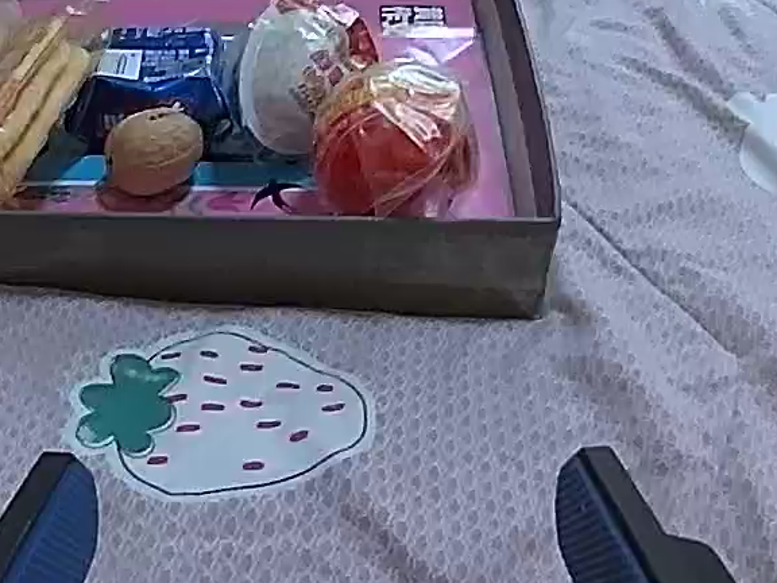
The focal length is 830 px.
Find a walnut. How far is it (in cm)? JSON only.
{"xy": [153, 151], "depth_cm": 26.8}
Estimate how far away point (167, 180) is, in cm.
27.4
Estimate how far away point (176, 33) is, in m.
0.322
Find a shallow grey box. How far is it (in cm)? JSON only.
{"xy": [126, 257], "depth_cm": 23.9}
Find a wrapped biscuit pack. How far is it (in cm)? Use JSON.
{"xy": [11, 115], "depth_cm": 25.1}
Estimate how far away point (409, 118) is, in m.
0.226
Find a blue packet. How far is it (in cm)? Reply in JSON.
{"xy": [153, 81], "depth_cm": 29.5}
